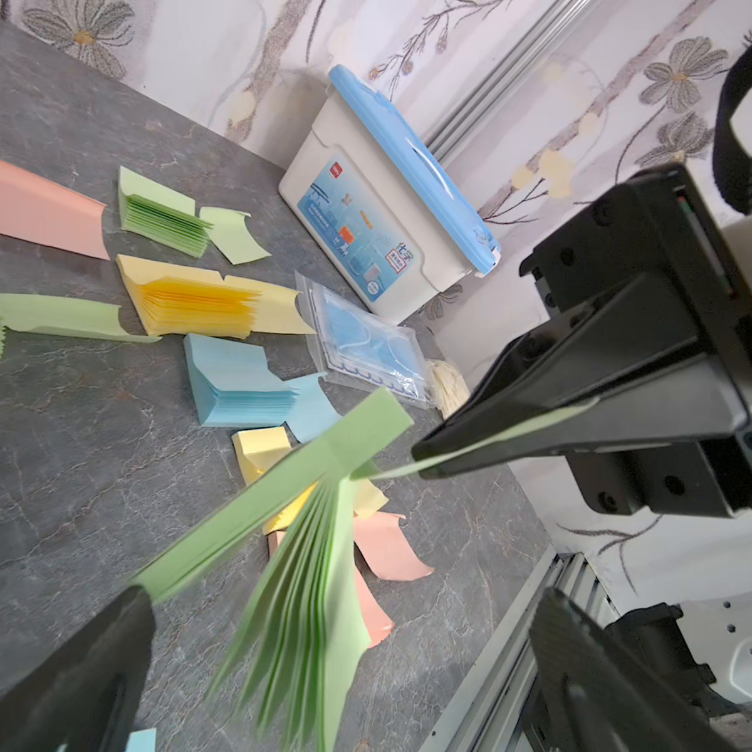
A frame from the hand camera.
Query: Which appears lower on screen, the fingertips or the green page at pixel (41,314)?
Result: The fingertips
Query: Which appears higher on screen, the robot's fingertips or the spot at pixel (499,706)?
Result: The robot's fingertips
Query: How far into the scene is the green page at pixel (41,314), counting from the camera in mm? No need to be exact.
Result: Approximately 271 millimetres
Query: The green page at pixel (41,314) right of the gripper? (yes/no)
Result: No
